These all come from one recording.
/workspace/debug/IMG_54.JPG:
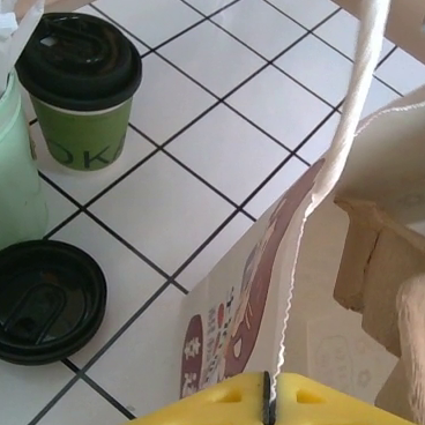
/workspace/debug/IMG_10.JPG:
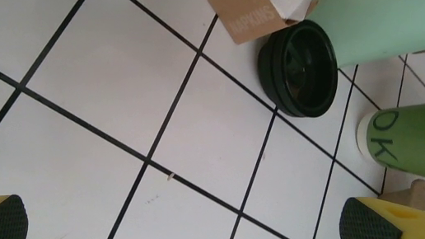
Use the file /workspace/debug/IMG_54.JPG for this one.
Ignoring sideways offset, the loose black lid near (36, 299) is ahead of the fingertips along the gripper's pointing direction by 8.0 inches.
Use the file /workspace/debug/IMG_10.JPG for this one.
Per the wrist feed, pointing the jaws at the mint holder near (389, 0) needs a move up.
